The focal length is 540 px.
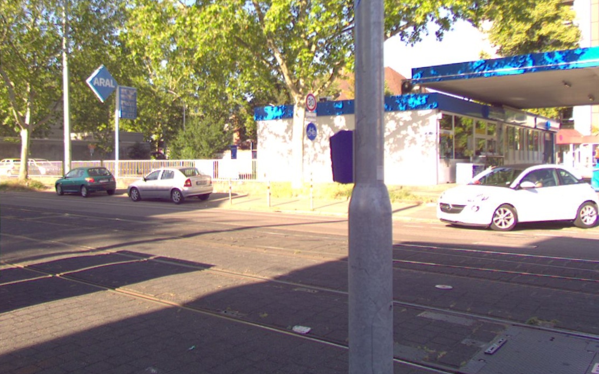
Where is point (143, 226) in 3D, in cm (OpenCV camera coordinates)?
(-337, 84, 1144)

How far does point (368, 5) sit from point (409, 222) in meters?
13.8

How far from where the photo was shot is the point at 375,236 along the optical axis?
34.2ft

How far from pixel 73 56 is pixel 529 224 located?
29.7 m

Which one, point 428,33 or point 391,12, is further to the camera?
point 428,33

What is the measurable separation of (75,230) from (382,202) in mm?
11343

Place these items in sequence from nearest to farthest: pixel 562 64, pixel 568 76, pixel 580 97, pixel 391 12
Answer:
pixel 391 12, pixel 562 64, pixel 568 76, pixel 580 97

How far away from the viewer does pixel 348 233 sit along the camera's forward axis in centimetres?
1112

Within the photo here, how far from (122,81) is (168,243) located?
29.0 meters

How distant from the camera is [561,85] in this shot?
26.0 metres

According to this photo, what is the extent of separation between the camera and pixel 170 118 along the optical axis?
2397 inches

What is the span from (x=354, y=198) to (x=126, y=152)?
40.4m

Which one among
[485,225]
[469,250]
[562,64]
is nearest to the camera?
[469,250]

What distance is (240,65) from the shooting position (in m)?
24.4

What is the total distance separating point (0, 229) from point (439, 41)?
19.3m

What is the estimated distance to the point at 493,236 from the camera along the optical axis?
1123cm

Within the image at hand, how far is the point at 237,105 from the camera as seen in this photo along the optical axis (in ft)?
229

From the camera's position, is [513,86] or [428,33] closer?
[428,33]

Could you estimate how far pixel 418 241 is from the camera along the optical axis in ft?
32.0

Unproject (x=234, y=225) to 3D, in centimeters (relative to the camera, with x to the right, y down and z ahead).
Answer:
(-144, 84, 1183)

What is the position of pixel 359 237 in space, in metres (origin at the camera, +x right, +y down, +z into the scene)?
(1.07, 0.89, 10.31)

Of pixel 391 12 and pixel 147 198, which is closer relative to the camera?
pixel 391 12

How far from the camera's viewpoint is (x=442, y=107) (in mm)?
23879
